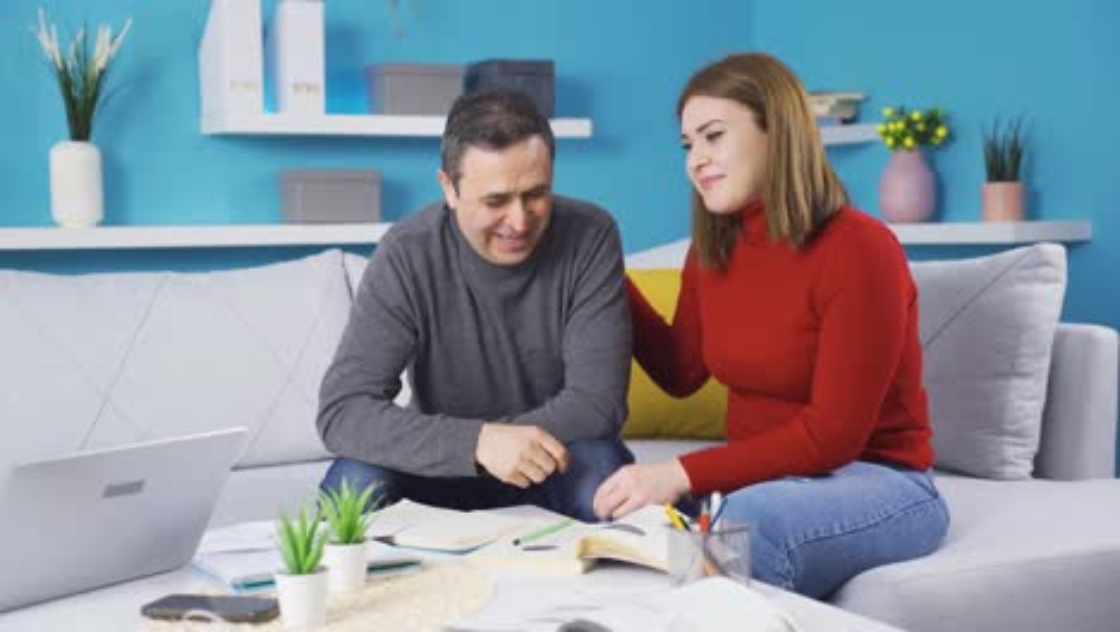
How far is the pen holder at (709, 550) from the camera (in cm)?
150.9
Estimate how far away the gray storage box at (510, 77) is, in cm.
413.9
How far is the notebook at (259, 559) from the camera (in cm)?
176.3
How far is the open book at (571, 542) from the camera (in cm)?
170.5
